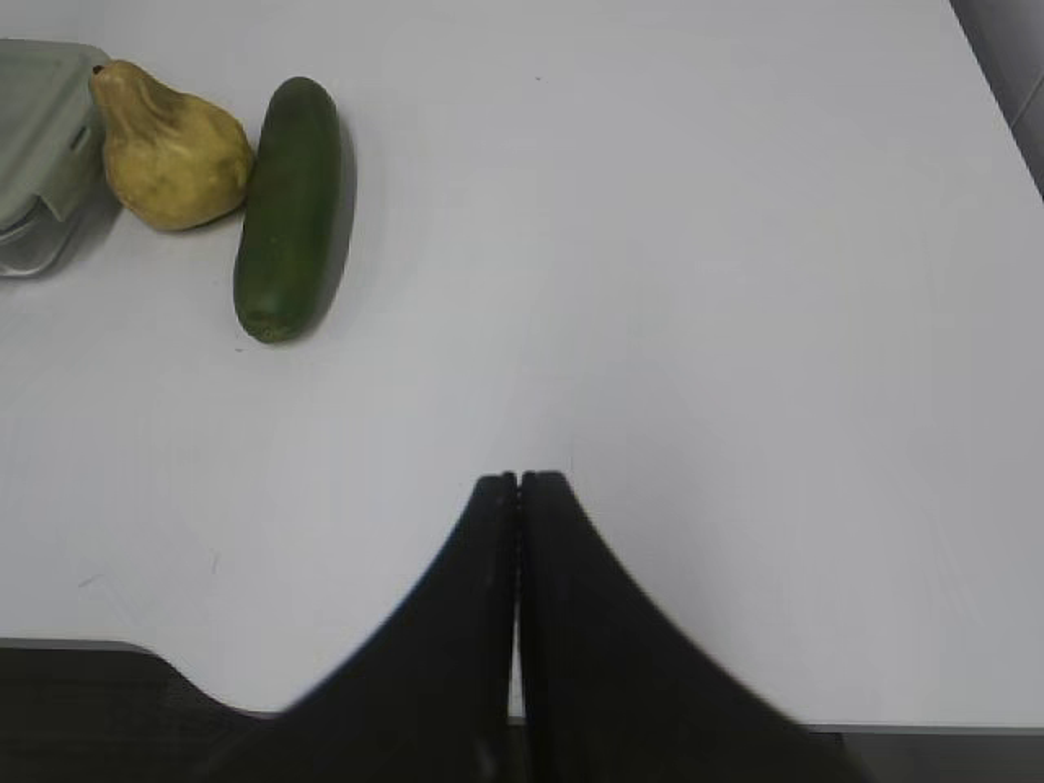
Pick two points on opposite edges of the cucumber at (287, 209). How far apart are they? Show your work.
Actual span ≈ 4.5 cm
Edge pixels: (246, 203), (336, 218)
Span in pixels = sqrt((336 - 246)^2 + (218 - 203)^2) = 91 px
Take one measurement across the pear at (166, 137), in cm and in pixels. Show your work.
Actual span ≈ 6.5 cm
Edge pixels: (131, 209), (188, 95)
Span in pixels = sqrt((188 - 131)^2 + (209 - 95)^2) = 127 px
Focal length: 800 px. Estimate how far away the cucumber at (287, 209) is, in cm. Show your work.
Distance = focal length * actual span / span in pixels = 800 * 4.5 / 91 = 39.6 cm
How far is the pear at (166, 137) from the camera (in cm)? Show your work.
Distance = focal length * actual span / span in pixels = 800 * 6.5 / 127 = 40.9 cm
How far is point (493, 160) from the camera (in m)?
0.480
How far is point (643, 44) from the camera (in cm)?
54.1
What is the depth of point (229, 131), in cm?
41.8
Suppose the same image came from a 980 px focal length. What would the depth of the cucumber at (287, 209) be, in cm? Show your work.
Distance = focal length * actual span / span in pixels = 980 * 4.5 / 91 = 48.5 cm
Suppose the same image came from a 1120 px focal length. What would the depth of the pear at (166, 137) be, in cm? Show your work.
Distance = focal length * actual span / span in pixels = 1120 * 6.5 / 127 = 57.3 cm
